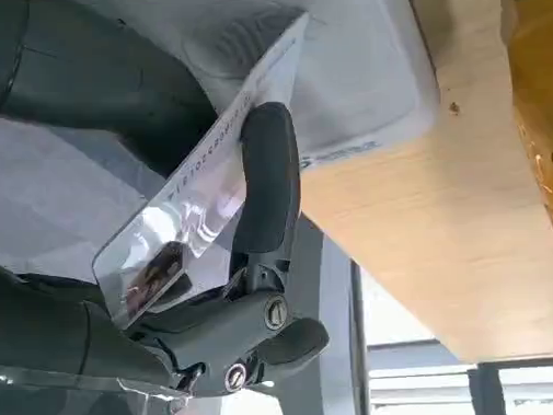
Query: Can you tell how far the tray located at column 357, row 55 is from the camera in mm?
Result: 141 mm
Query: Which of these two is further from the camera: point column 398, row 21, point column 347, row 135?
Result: point column 347, row 135
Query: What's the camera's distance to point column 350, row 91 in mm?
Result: 153 mm
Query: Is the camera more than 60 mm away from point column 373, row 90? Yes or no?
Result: yes
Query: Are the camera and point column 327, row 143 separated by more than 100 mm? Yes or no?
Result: yes
